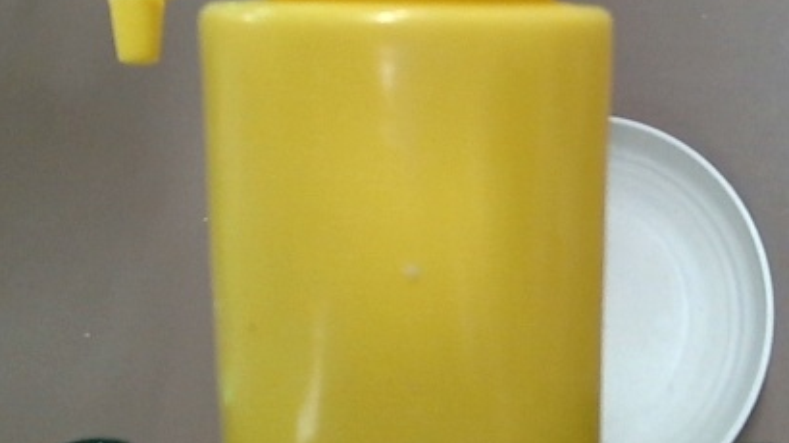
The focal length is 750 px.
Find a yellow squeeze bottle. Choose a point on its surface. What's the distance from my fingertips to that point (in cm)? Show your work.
Where the fingertips would meet: at (444, 419), depth ≈ 16.4 cm
Yellow squeeze bottle: at (405, 87), depth ≈ 7.5 cm
Ahead = object depth − fingertip depth = 7.5 − 16.4 = -8.9 cm
Right of the fingertips ≈ 0.2 cm
Down from the fingertips ≈ -6.6 cm
Total distance = √(ahead² + right² + down²) = √((-8.9)² + 0.2² + (-6.6)²) = 11.1 cm
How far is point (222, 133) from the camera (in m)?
0.081
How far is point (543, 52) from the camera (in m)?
0.081
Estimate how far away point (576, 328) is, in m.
0.089
